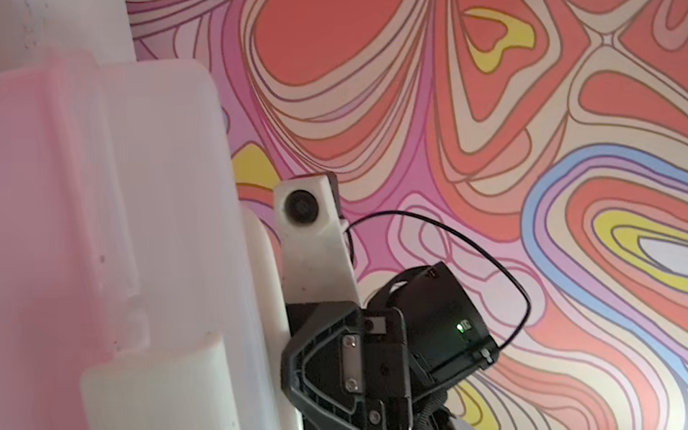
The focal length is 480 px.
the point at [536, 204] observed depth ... 78.9 cm.
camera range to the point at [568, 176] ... 79.1 cm.
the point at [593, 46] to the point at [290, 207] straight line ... 66.0 cm.
